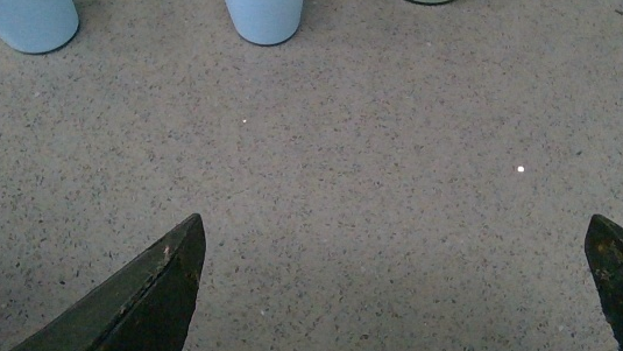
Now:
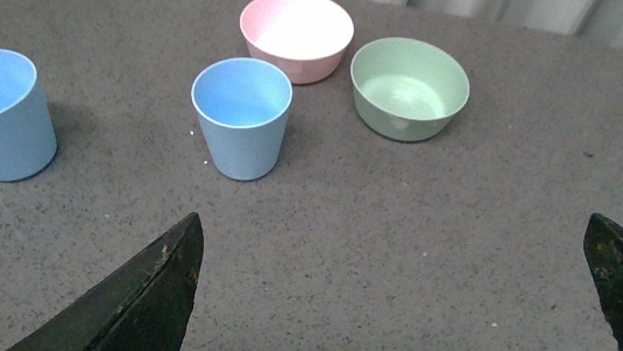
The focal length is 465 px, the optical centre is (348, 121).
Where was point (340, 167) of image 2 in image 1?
[363, 30]
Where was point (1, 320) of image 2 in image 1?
[53, 173]
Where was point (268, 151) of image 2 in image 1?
[289, 11]
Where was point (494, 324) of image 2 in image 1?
[520, 168]
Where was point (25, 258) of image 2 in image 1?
[65, 121]
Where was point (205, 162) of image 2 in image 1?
[227, 29]
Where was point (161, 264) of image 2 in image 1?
on the gripper
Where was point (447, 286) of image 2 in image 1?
[474, 136]
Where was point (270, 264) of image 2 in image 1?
[299, 120]
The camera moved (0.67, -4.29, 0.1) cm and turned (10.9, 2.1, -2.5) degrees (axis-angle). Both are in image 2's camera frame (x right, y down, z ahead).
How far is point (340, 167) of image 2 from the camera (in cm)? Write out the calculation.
In image 1: (363, 30)
Lens distortion: small
With the camera's turn undone = (363, 30) rotated by (-10.9, -2.1, 2.5) degrees = (348, 120)
Parallax in y = 120 - 167 = -47 px
Pixels from centre = 120 - 121 = -1 px
Depth = (focal length * move down - pixels from centre * move ahead) / parallax = (465 * (-4.29) - (-1) * 0.1) / (-47) = (-1994.85 - (-0.1)) / (-47) = -1994.75 / (-47) = 42.4 cm
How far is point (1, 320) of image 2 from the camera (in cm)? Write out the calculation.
In image 1: (53, 173)
Lens distortion: small
With the camera's turn undone = (53, 173) rotated by (-10.9, -2.1, 2.5) degrees = (12, 254)
Parallax in y = 254 - 320 = -66 px
Pixels from centre = 254 - 121 = 133 px
Depth = (focal length * move down - pixels from centre * move ahead) / parallax = (465 * (-4.29) - 133 * 0.1) / (-66) = (-1994.85 - 13.3) / (-66) = -2008.15 / (-66) = 30.4 cm
